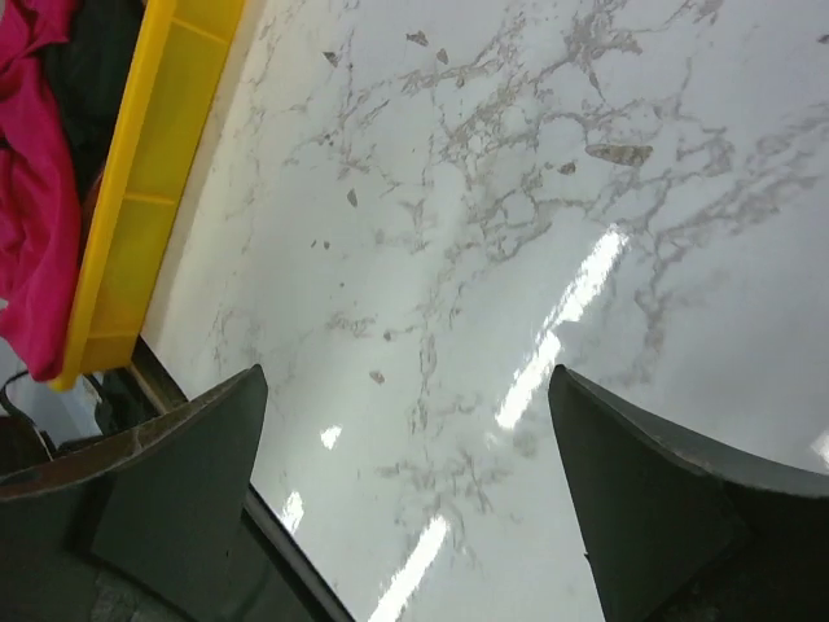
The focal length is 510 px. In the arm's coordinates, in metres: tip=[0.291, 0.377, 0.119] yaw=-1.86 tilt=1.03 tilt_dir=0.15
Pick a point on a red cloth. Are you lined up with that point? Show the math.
Red cloth: at (39, 197)
Spot straight below the gripper: (535, 360)
Gap right in the picture ~ -0.340 m
Gap up in the picture ~ 0.111 m
Picture right, in the arm's axes = (cos(yaw), sin(yaw)) = (cos(-1.86), sin(-1.86)) = (-0.285, -0.958)
Picture up, in the arm's axes = (-sin(yaw), cos(yaw)) = (0.958, -0.285)
Move = gap right * picture right + gap up * picture up = -0.340 * (-0.285, -0.958) + 0.111 * (0.958, -0.285) = (0.203, 0.294) m
Target = tip + move = (0.291, 0.377) + (0.203, 0.294) = (0.494, 0.671) m
Distance to move = sqrt(0.203**2 + 0.294**2) = 0.357 m
Lined up (within 0.02 m)? 0.357 >= 0.02, so no
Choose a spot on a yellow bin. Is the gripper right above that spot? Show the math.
Yellow bin: at (185, 38)
Spot straight below the gripper: (535, 360)
Gap right in the picture ~ -0.216 m
Gap up in the picture ~ 0.205 m
Picture right, in the arm's axes = (cos(yaw), sin(yaw)) = (cos(-1.86), sin(-1.86)) = (-0.285, -0.958)
Picture up, in the arm's axes = (-sin(yaw), cos(yaw)) = (0.958, -0.285)
Move = gap right * picture right + gap up * picture up = -0.216 * (-0.285, -0.958) + 0.205 * (0.958, -0.285) = (0.258, 0.149) m
Target = tip + move = (0.291, 0.377) + (0.258, 0.149) = (0.549, 0.526) m
Distance to move = sqrt(0.258**2 + 0.149**2) = 0.298 m
Lined up (within 0.02 m)? 0.298 >= 0.02, so no
